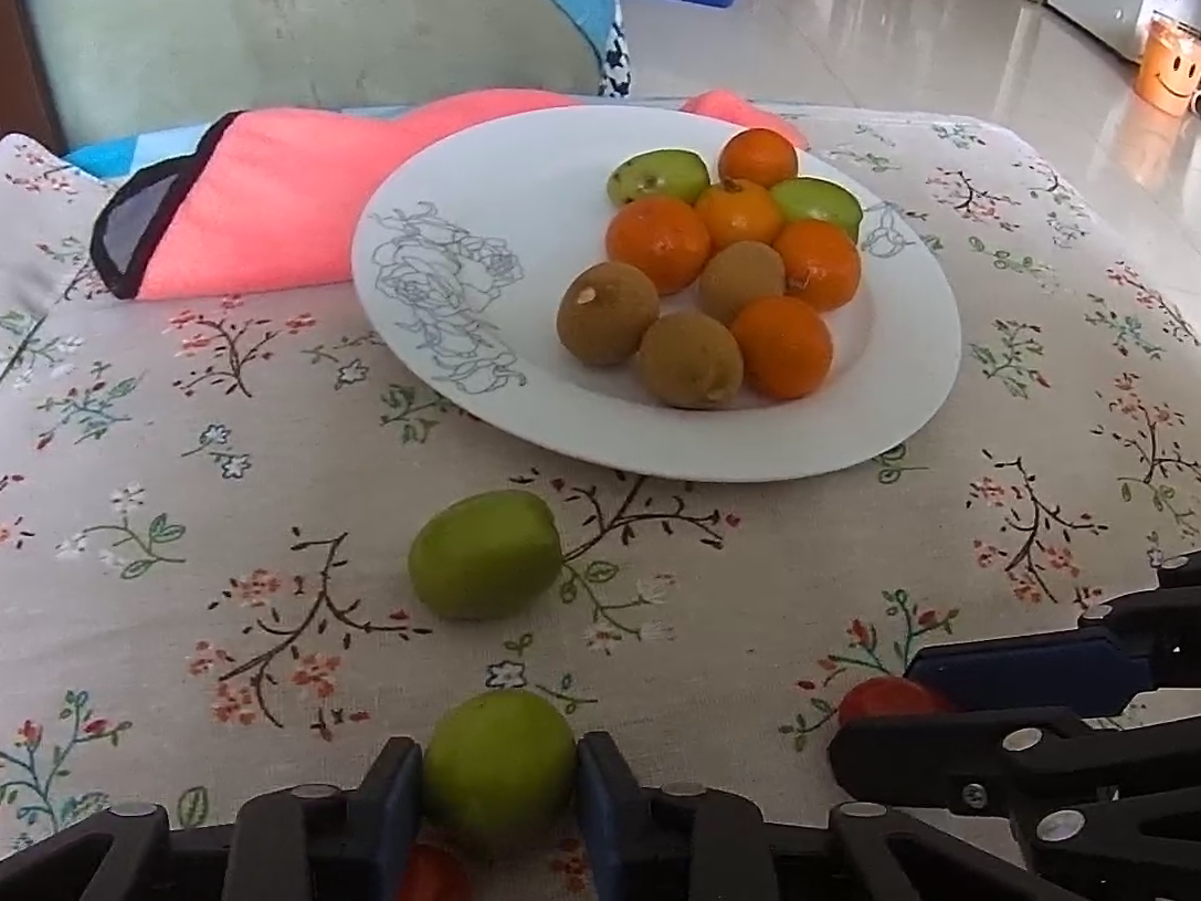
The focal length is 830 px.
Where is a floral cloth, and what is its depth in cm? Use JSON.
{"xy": [65, 548], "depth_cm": 20.7}
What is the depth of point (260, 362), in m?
0.249
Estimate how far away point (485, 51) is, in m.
0.378
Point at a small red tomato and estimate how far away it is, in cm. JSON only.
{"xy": [882, 693], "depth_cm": 16.0}
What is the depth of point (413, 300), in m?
0.239
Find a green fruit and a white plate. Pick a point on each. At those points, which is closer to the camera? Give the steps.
Green fruit: pixel (483, 558), depth: about 17.8 cm
White plate: pixel (471, 244), depth: about 26.7 cm
Depths: 17.8 < 26.7
Answer: green fruit
